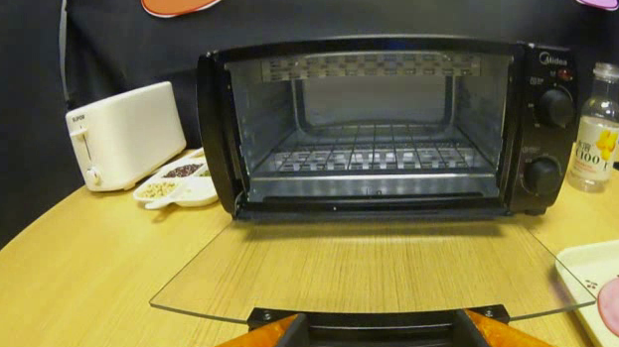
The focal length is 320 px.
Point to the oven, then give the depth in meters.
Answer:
(390, 130), 0.431 meters

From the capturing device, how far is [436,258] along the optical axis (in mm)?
232

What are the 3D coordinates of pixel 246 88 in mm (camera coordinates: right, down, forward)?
(-64, -92, 296)

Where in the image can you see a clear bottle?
(595,130)

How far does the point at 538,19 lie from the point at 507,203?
20.45 inches

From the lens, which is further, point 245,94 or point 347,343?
point 245,94

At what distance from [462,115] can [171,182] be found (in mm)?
408

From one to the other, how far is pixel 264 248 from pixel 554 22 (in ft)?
2.31

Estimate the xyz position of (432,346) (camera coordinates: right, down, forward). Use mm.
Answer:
(55, 97, 124)

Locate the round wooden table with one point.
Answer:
(80, 289)

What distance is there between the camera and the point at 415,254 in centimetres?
24.2

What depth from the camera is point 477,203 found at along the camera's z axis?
253mm

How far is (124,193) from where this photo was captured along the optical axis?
1.483 feet

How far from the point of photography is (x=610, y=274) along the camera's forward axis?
6.06 inches

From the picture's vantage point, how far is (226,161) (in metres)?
0.29

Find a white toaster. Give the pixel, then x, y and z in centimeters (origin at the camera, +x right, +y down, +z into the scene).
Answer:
(122, 136), at (-29.1, -6.6, 42.4)

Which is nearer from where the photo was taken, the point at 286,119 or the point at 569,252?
the point at 569,252

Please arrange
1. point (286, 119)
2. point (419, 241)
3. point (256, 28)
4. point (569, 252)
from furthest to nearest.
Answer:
point (256, 28)
point (286, 119)
point (419, 241)
point (569, 252)

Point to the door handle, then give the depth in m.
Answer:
(378, 330), 0.133 m

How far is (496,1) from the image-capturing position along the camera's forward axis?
1.492ft

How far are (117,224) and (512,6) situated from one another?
78.6 centimetres

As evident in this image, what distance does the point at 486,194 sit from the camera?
257mm
